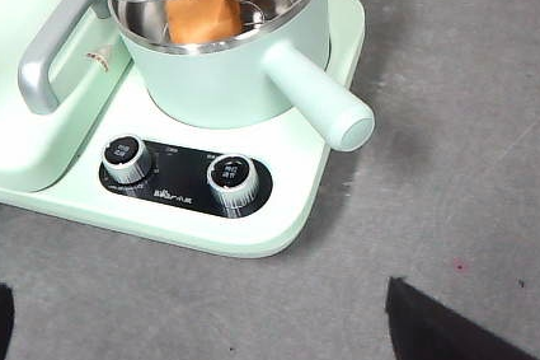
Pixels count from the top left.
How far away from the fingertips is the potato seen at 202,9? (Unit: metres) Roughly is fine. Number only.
0.31
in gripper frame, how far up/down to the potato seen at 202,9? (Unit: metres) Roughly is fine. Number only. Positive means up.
0.03
